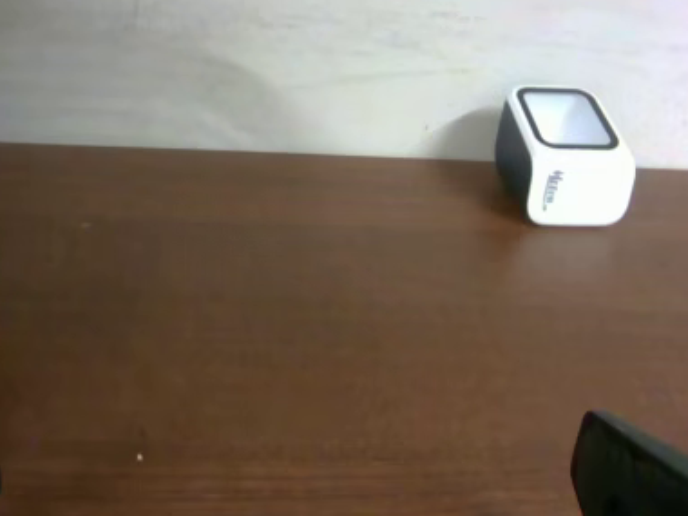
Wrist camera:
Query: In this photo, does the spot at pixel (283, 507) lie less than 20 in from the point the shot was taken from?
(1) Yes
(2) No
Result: (1)
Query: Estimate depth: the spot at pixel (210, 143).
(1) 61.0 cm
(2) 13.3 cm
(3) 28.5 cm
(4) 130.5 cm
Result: (1)
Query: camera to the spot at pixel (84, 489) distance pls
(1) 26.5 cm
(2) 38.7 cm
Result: (1)
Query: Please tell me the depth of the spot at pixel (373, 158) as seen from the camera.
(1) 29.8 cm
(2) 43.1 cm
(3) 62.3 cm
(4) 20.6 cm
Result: (3)
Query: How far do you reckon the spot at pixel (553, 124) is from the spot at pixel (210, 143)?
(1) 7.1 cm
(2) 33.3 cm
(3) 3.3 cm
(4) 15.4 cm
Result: (2)
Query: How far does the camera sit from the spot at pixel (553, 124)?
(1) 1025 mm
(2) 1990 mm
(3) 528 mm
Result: (3)
